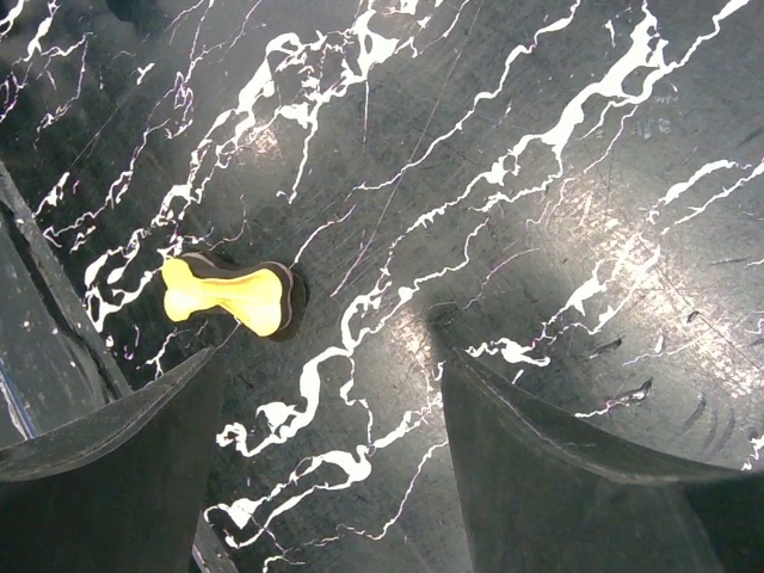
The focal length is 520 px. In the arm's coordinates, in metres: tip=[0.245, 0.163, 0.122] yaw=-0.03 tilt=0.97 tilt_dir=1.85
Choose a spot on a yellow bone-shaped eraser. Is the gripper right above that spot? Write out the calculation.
Yellow bone-shaped eraser: pixel (250, 291)
Spot straight below the gripper: (410, 334)
Gap right in the image: about -0.075 m
Gap up in the image: about 0.022 m
Image right, in the arm's axes = (cos(yaw), sin(yaw)) = (cos(-0.03), sin(-0.03)) = (1.000, -0.030)
Image up, in the arm's axes = (-sin(yaw), cos(yaw)) = (0.030, 1.000)
Move = gap right * image right + gap up * image up = -0.075 * (1.000, -0.030) + 0.022 * (0.030, 1.000) = (-0.074, 0.024) m
Target = tip + move = (0.245, 0.163) + (-0.074, 0.024) = (0.171, 0.187) m
Length of the move = sqrt((-0.074)^2 + 0.024^2) = 0.078 m
Lined up (within 0.02 m)? 0.078 >= 0.02, so no
